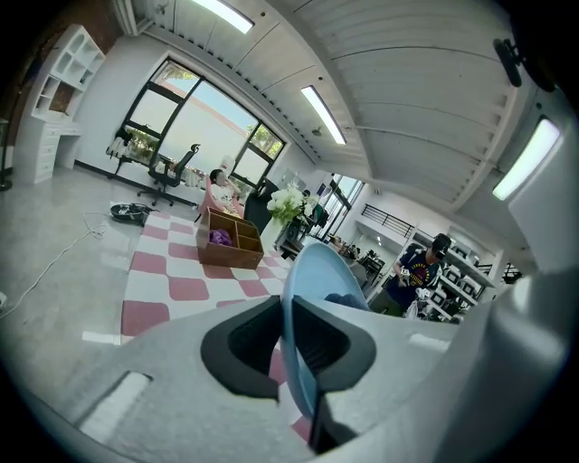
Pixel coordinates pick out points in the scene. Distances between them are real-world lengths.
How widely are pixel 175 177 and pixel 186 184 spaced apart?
0.608 m

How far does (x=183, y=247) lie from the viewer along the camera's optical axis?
0.345m

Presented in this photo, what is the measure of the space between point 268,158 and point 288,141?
28.35 inches

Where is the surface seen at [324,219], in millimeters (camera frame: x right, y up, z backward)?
(1485, 399, -5167)

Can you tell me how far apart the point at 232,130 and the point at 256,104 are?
79.9 centimetres

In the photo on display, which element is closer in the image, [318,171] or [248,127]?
[248,127]

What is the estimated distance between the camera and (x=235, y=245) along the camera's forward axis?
0.406 m

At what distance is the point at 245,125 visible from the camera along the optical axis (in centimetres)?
269.2

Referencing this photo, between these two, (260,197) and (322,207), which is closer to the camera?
(260,197)

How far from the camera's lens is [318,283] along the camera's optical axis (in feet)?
0.518

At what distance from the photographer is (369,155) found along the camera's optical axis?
2.301 m

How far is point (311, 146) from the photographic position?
141.14 inches

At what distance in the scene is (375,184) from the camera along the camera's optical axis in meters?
2.919

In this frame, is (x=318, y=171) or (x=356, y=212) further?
(x=356, y=212)

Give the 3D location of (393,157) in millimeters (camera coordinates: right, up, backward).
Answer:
(2035, 1356, -2005)

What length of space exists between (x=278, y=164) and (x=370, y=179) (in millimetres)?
2387

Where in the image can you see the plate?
[311, 288]

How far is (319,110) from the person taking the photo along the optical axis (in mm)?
1614
